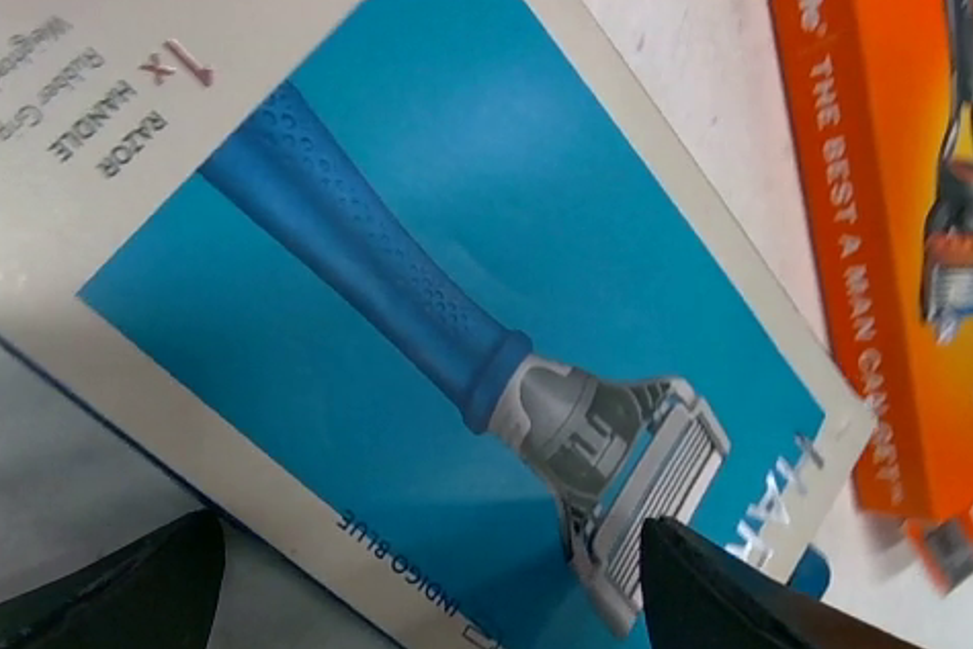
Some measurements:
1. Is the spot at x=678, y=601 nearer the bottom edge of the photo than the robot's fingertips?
Yes
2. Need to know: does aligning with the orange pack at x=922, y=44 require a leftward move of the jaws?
No
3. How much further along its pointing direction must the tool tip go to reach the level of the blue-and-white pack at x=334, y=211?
~2.8 cm
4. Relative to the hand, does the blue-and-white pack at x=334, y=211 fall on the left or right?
Left
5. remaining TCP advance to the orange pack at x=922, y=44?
~13.3 cm
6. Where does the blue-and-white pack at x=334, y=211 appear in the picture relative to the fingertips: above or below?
Above
